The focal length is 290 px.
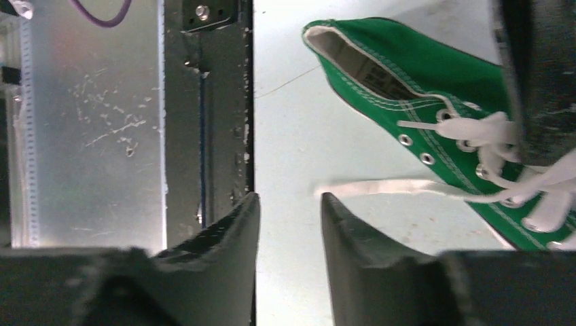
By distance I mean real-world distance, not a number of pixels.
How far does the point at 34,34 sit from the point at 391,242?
66.9cm

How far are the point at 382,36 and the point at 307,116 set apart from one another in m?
0.098

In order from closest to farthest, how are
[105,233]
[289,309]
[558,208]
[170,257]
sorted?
[170,257], [558,208], [289,309], [105,233]

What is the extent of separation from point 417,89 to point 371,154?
7.3 centimetres

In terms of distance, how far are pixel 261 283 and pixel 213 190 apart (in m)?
0.108

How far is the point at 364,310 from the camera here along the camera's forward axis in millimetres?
62

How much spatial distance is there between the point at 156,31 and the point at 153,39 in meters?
0.011

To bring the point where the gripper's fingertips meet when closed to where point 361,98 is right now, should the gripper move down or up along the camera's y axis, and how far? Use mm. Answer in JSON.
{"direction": "up", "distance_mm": 58}

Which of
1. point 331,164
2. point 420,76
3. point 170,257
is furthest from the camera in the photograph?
point 331,164

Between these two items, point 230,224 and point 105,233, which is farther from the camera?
point 105,233

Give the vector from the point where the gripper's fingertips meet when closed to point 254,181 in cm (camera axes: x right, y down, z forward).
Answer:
(-3.5, 0.0, 14.2)

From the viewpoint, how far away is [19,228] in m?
0.551

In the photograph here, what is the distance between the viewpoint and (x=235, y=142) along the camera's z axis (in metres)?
0.298

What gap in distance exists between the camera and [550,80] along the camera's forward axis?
110 millimetres

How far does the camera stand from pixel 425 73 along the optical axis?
0.174 metres

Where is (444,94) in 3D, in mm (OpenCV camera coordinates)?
(83, -37, 157)

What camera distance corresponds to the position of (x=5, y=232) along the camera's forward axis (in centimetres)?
60.9

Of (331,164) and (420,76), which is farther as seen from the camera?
(331,164)

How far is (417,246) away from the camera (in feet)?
0.724

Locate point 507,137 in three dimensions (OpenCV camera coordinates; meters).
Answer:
(0.103, -0.012, 0.137)

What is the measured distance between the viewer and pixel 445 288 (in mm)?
35

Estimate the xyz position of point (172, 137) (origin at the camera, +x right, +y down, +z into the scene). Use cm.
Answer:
(-13.8, -3.0, 33.9)

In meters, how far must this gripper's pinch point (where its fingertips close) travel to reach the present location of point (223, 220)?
0.049

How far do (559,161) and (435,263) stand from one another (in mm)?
131

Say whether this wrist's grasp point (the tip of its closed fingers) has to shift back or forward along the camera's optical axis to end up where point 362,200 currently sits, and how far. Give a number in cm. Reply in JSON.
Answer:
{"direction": "forward", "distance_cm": 9.0}

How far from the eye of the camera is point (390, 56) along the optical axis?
17.8 cm

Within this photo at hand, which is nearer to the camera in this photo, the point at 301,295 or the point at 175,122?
the point at 301,295
